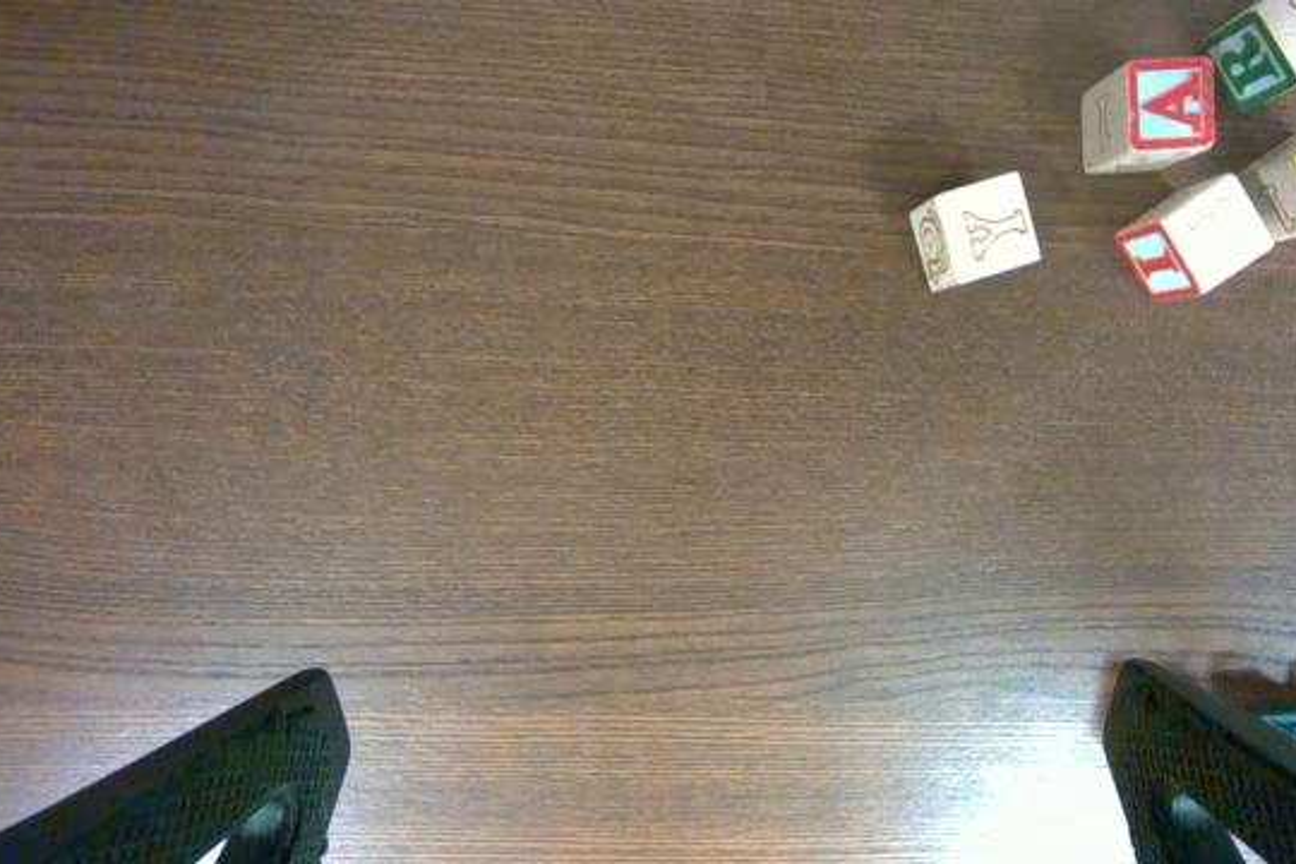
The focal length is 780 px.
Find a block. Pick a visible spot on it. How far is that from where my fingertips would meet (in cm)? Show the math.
Where the fingertips would meet: pixel (723, 709), depth ~ 9.5 cm
Block: pixel (1191, 243), depth ~ 26.2 cm
Forward = object depth - fingertip depth = 26.2 - 9.5 = 16.7 cm
Right of the fingertips ~ 15.7 cm
Down from the fingertips ~ -9.8 cm
Straight-line distance = sqrt(forward**2 + right**2 + down**2) = sqrt(16.7**2 + 15.7**2 + (-9.8)**2) = 24.9 cm
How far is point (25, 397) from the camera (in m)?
0.270
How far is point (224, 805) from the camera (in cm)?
7.3
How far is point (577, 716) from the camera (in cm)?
29.1
